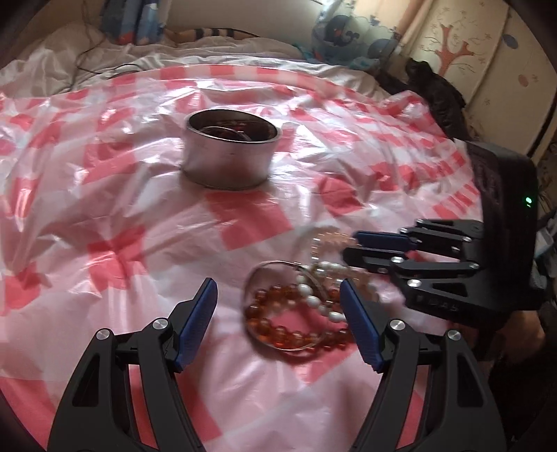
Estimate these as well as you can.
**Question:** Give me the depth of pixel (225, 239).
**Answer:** Estimated at 0.151 meters.

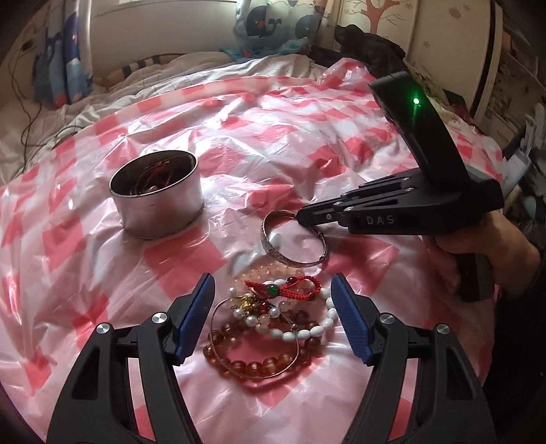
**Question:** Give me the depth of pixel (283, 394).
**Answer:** Estimated at 0.103 meters.

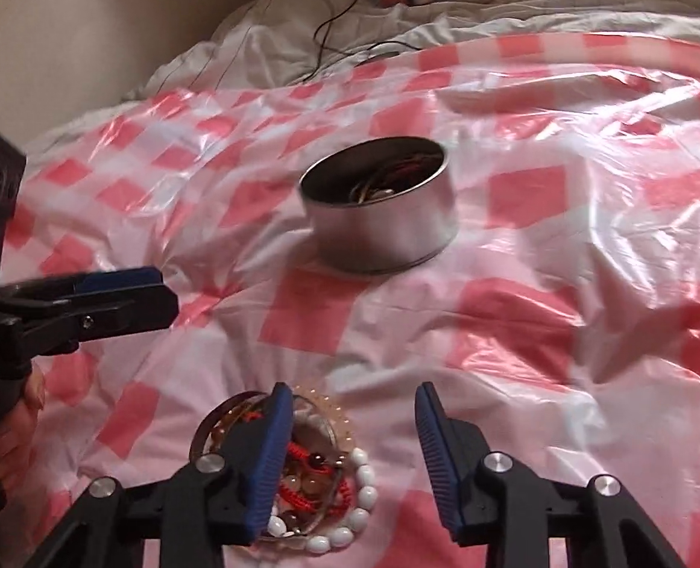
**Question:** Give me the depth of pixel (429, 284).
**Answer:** Estimated at 0.191 meters.

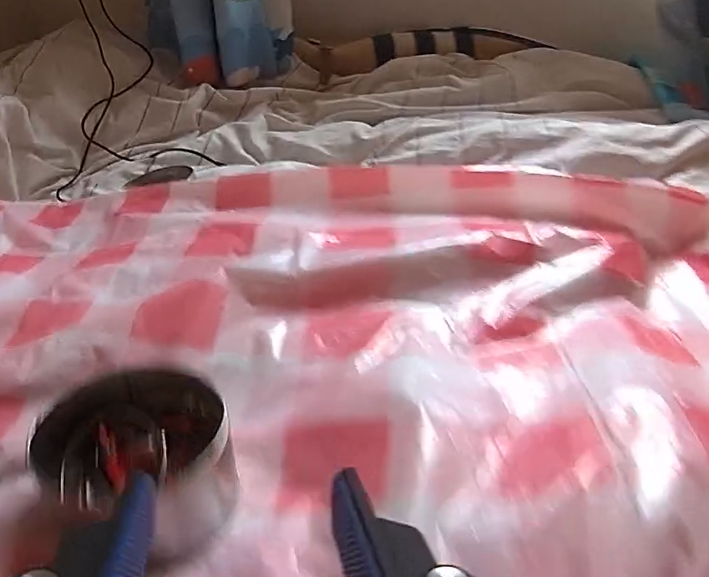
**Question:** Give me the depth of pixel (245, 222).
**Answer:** Estimated at 0.438 meters.

